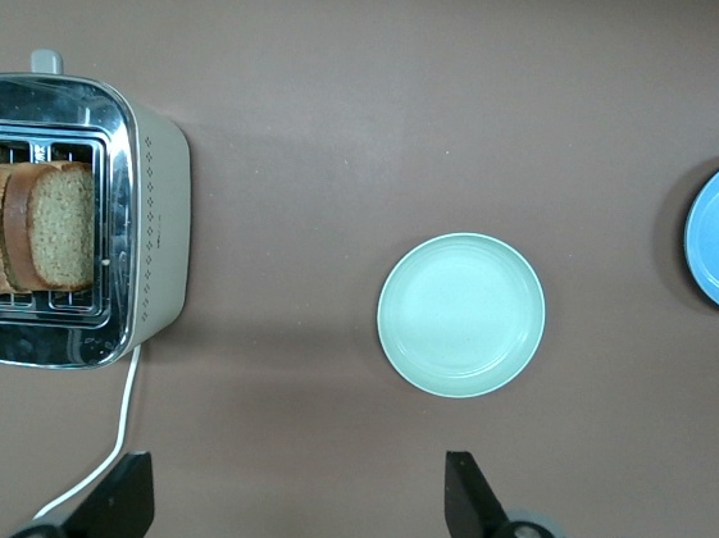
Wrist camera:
If the gripper and the toaster were listed in the camera's left-to-right order, would the toaster come last?
no
Should a hand pushing the toaster toward the gripper rest on its right side, camera's view?
no
